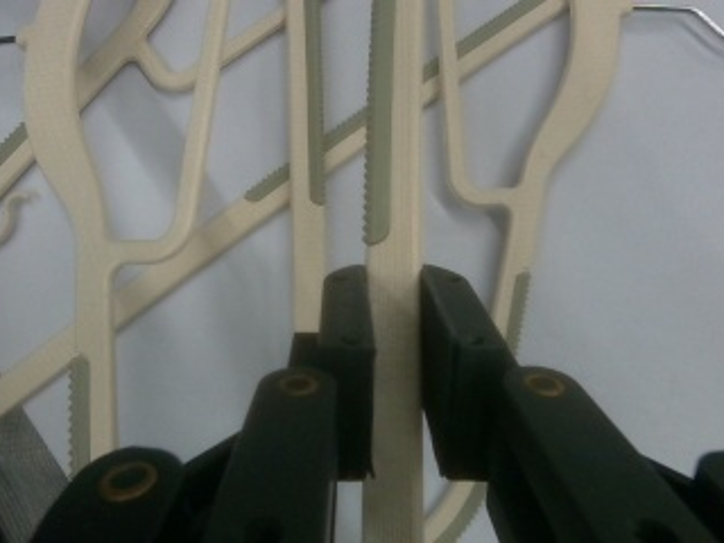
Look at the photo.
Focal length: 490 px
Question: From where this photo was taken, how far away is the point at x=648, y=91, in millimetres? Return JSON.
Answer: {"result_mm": 199}

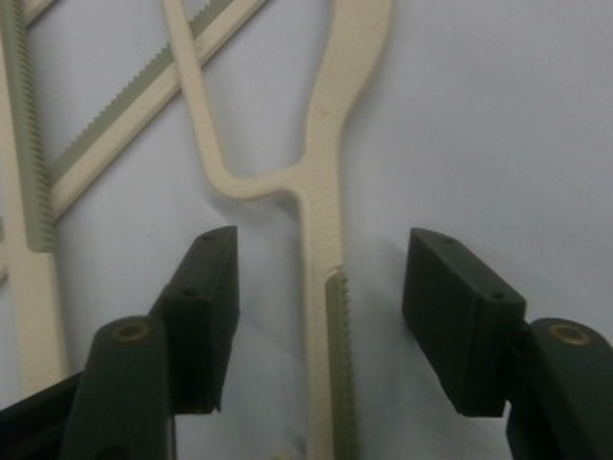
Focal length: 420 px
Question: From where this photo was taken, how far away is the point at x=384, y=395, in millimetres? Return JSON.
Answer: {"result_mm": 107}

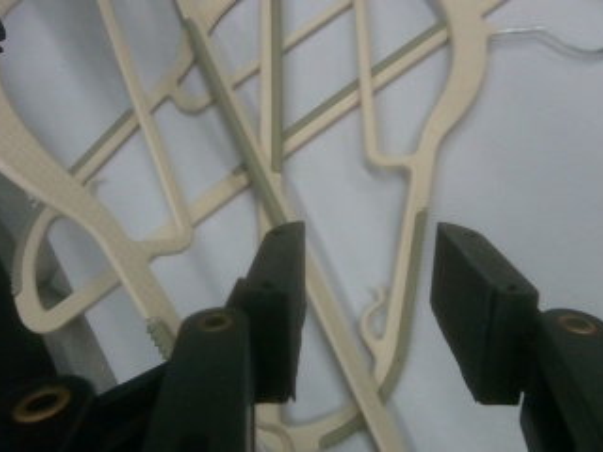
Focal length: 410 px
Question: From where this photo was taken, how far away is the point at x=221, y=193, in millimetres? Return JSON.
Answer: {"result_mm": 226}

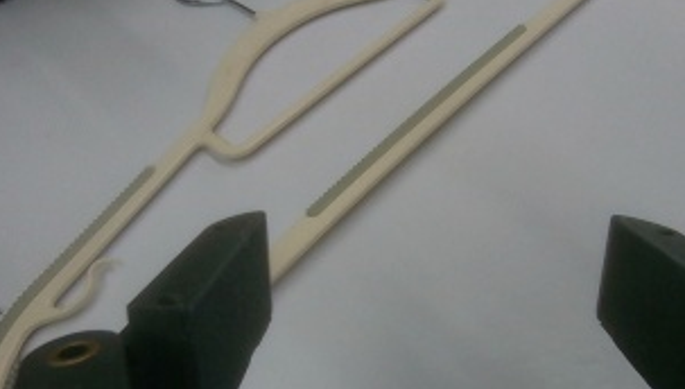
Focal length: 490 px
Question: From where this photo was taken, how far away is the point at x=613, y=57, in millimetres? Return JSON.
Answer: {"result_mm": 233}

